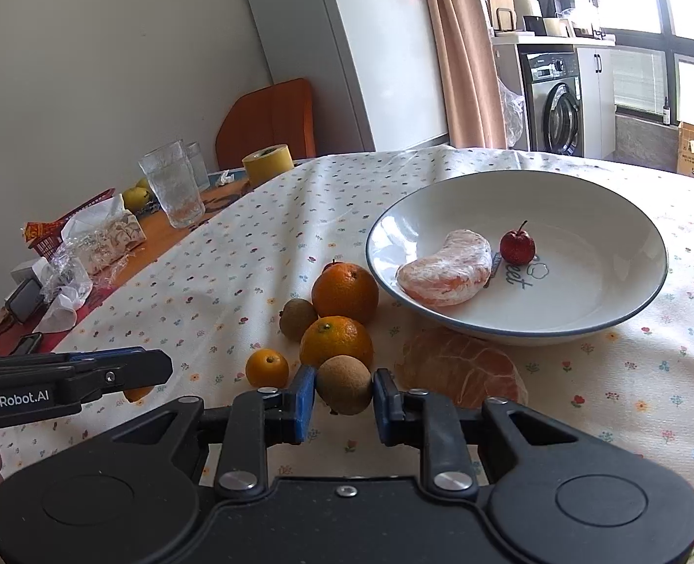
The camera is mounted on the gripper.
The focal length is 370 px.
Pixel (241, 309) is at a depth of 27.5 cm.
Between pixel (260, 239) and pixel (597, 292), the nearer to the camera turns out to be pixel (597, 292).
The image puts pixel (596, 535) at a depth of 3.5 cm.
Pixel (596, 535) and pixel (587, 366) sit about 15.6 cm from each other.
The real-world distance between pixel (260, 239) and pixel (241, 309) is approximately 13.1 cm.
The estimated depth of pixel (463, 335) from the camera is 17.7 cm.
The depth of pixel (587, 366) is 16.2 cm.
